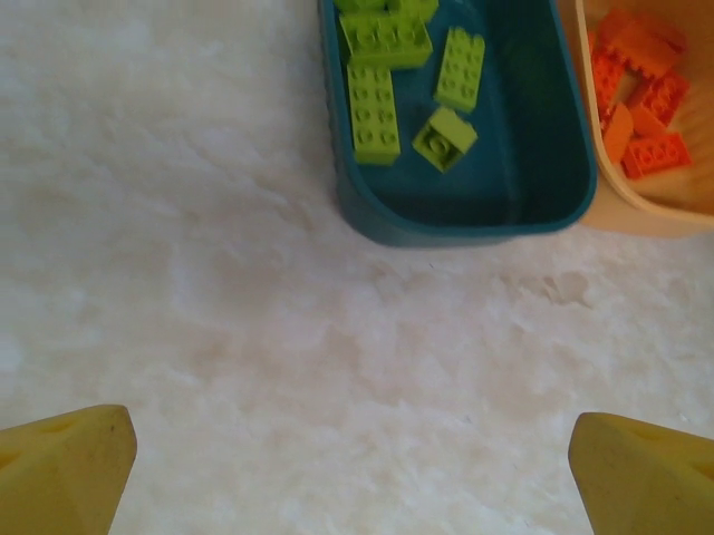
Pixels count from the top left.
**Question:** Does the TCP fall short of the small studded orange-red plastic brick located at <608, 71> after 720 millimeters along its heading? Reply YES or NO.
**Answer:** NO

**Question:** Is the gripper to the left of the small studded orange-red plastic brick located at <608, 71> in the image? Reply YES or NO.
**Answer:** YES

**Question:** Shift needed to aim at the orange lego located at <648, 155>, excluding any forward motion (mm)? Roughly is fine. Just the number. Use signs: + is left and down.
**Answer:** -240, -2

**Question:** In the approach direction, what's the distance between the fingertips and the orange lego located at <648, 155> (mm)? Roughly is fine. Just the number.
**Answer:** 291

